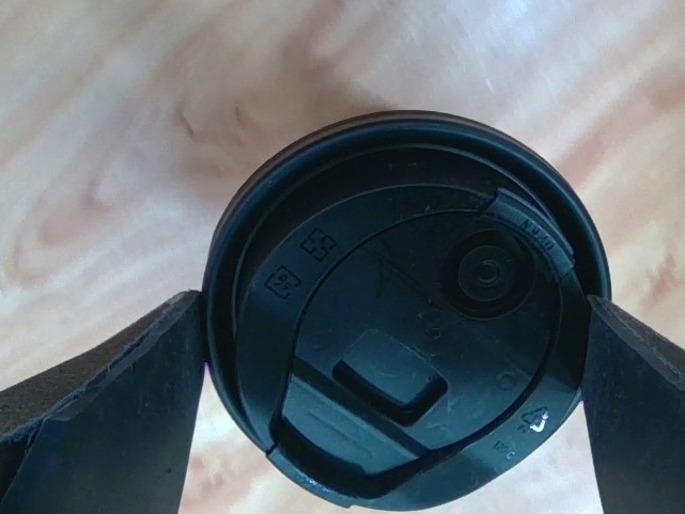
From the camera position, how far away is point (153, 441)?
0.118m

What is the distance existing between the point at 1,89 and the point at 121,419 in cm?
15.7

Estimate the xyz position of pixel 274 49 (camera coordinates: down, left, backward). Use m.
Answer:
(-0.067, 0.022, -0.222)

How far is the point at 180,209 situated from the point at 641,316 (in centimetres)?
18.2

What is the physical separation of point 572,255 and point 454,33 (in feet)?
0.372

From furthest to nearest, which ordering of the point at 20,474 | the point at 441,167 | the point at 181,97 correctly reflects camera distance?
1. the point at 181,97
2. the point at 441,167
3. the point at 20,474

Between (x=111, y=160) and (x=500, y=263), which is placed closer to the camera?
(x=500, y=263)

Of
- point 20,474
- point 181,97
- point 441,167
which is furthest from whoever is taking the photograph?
point 181,97

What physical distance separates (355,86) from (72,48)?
88mm

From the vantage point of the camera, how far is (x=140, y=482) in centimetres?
11.2

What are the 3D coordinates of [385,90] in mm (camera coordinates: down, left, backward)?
(-56, -15, -229)

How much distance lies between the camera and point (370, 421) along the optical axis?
14.6 centimetres

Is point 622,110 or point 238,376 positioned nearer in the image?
point 238,376

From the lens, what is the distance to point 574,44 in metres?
0.228

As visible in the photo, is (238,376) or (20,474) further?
(238,376)

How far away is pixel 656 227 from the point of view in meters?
0.256

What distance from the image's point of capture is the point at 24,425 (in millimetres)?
84

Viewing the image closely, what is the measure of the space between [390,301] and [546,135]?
13.0cm

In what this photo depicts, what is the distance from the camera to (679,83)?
0.773ft

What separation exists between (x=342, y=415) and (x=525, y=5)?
15.2cm

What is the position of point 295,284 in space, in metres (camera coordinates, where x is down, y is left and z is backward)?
(0.005, 0.009, -0.135)

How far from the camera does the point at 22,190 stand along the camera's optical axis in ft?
0.765

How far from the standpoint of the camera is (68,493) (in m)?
0.089
